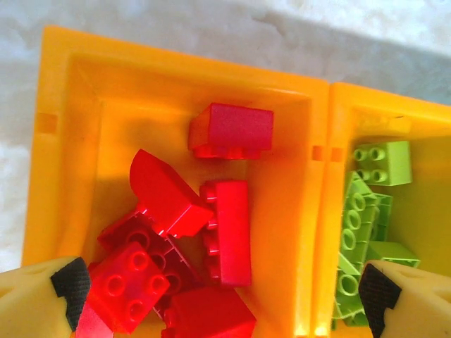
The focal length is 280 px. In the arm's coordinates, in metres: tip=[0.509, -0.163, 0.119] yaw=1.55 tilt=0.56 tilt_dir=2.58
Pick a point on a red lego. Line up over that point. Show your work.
Red lego: at (227, 132)
Where the gripper would land: (189, 236)
Gap right in the picture ~ 0.013 m
Gap up in the picture ~ 0.053 m
Picture right, in the arm's axes = (cos(yaw), sin(yaw)) = (cos(1.55), sin(1.55)) = (0.021, 1.000)
Picture up, in the arm's axes = (-sin(yaw), cos(yaw)) = (-1.000, 0.021)
Move = gap right * picture right + gap up * picture up = 0.013 * (0.021, 1.000) + 0.053 * (-1.000, 0.021) = (-0.053, 0.014) m
New position = tip + move = (0.509, -0.163) + (-0.053, 0.014) = (0.456, -0.149) m
Length of the move = sqrt((-0.053)**2 + 0.014**2) = 0.055 m
Already lined up (within 0.02 m)? 0.055 >= 0.02, so no
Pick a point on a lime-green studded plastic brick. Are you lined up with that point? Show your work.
Lime-green studded plastic brick: at (382, 162)
Where the gripper would land: (189, 236)
Gap right in the picture ~ 0.143 m
Gap up in the picture ~ 0.044 m
Picture right, in the arm's axes = (cos(yaw), sin(yaw)) = (cos(1.55), sin(1.55)) = (0.021, 1.000)
Picture up, in the arm's axes = (-sin(yaw), cos(yaw)) = (-1.000, 0.021)
Move = gap right * picture right + gap up * picture up = 0.143 * (0.021, 1.000) + 0.044 * (-1.000, 0.021) = (-0.041, 0.144) m
New position = tip + move = (0.509, -0.163) + (-0.041, 0.144) = (0.468, -0.019) m
Length of the move = sqrt((-0.041)**2 + 0.144**2) = 0.150 m
Lined up (within 0.02 m)? 0.150 >= 0.02, so no
